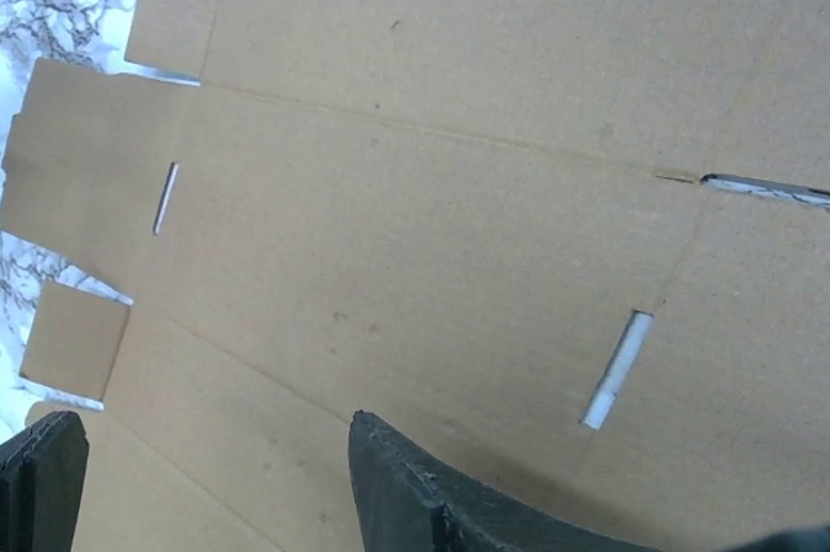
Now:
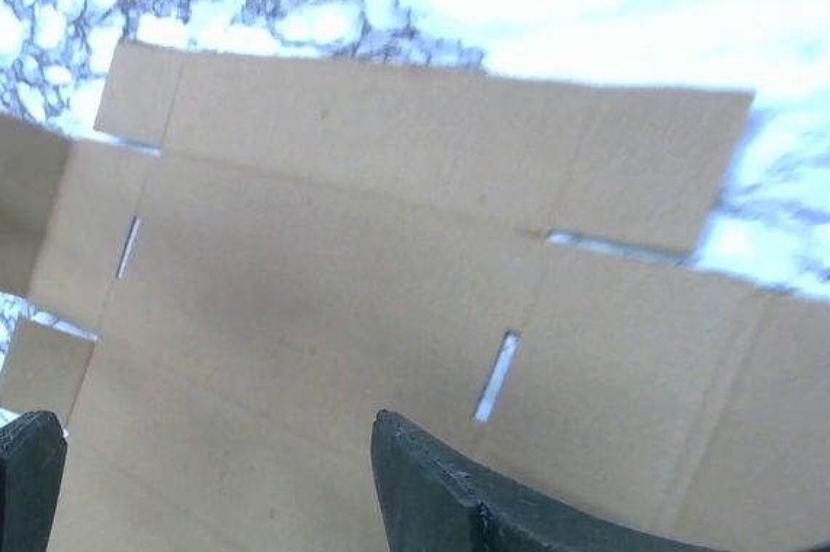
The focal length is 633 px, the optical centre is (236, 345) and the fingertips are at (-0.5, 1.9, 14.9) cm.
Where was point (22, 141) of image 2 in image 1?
[68, 88]
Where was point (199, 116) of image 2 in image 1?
[244, 38]
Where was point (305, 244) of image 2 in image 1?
[369, 194]
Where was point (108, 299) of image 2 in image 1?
[143, 257]
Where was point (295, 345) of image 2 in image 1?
[354, 318]
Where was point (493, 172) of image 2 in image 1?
[625, 93]
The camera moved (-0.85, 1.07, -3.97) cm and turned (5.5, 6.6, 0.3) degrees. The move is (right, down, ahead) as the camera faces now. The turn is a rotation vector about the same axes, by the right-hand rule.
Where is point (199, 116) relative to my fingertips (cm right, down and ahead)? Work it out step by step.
Match in image 1: (244, 38)
Lens distortion: small
With the camera's turn undone = (244, 38) rotated by (-5.5, -6.6, -0.3) degrees = (171, 109)
Shift in x = 171 − 199 = -28 px
Pixels from centre = 171 − 236 = -65 px
Depth = (focal length × move right − pixels from centre × move ahead) / shift = (633 × (-0.85) − (-65) × (-3.97)) / (-28) = (-538.05 − 258.05) / (-28) = -796.1 / (-28) = 28.4 cm
Right of the camera = (x − centre x) × depth / focal length = (199 − 236) × 28.4 / 633 = -1.7 cm
Down from the camera = (y − centre y) × depth / focal length = (116 − 345) × 28.4 / 633 = -10.3 cm
Offset = (right, down, depth) − fingertips = (-1.7, -10.3, 28.4) − (-0.5, 1.9, 14.9) = (-1.2, -12.2, 13.5) cm
Between the fingers? no
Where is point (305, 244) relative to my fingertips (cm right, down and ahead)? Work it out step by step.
Match in image 1: (369, 194)
Lens distortion: small, but the shift is too small to rely on once the turn is undone
Estimated depth ≈ 24.5 cm
Right of the camera = (x − centre x) × depth / focal length = (305 − 236) × 24.5 / 633 = 2.7 cm
Down from the camera = (y − centre y) × depth / focal length = (244 − 345) × 24.5 / 633 = -3.9 cm
Offset = (right, down, depth) − fingertips = (2.7, -3.9, 24.5) − (-0.5, 1.9, 14.9) = (3.2, -5.8, 9.6) cm
Between the fingers? no
